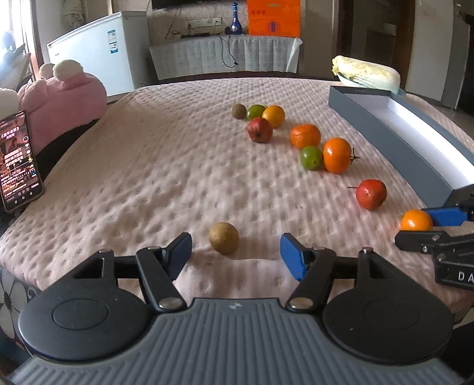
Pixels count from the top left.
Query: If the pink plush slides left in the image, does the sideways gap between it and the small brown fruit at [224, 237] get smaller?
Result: no
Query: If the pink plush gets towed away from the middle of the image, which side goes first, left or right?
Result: left
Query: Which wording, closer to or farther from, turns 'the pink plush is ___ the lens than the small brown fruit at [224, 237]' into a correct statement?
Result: farther from
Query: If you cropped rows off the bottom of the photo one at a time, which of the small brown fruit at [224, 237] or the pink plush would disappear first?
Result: the small brown fruit
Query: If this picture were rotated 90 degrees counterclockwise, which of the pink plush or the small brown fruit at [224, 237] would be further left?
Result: the pink plush
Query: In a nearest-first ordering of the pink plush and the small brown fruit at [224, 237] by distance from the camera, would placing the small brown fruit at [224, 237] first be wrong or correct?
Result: correct
